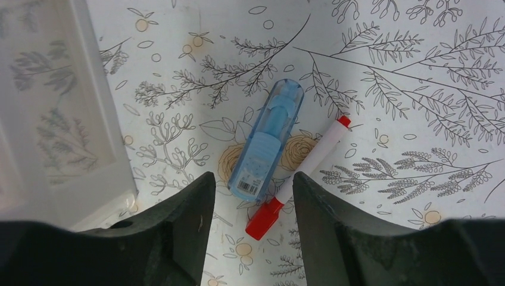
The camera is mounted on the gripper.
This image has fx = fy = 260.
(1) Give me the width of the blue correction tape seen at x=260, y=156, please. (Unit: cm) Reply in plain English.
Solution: It's about 2.4 centimeters across.
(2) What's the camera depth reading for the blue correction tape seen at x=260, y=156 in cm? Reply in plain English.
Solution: It's 17.0 centimeters away.
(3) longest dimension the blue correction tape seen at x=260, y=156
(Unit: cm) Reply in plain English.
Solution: 8.5 centimeters.
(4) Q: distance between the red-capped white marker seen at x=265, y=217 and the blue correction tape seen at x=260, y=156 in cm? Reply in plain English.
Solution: That's roughly 4.5 centimeters.
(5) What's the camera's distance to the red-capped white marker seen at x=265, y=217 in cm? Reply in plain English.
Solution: It's about 18.2 centimeters away.
